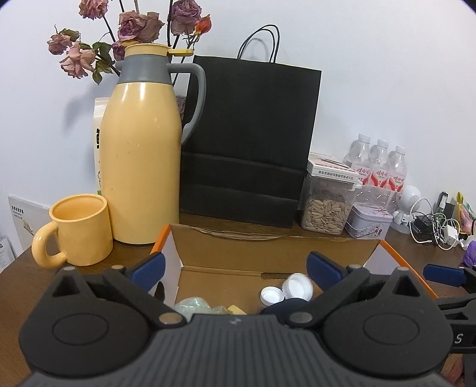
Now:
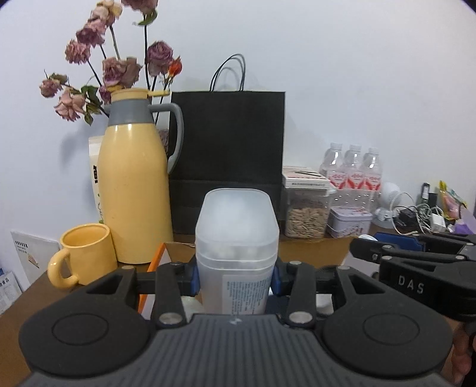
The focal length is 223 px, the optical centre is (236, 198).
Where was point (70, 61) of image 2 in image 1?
[84, 16]
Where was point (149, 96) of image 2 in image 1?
[169, 53]
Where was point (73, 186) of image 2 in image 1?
[75, 152]
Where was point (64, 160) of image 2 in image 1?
[68, 123]
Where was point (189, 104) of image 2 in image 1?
[212, 70]
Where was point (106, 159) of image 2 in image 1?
[111, 121]
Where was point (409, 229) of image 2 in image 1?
[423, 237]
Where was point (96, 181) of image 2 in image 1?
[97, 146]
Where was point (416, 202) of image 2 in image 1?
[434, 210]
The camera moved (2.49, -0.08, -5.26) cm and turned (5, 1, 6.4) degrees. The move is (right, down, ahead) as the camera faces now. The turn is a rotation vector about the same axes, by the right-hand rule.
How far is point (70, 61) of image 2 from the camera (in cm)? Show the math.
Match in image 1: (84, 16)
Lens distortion: too large to triangulate
Depth ≈ 33.1 cm
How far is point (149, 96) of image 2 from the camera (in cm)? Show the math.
Match in image 1: (169, 53)
Lens distortion: too large to triangulate
Depth ≈ 34.0 cm
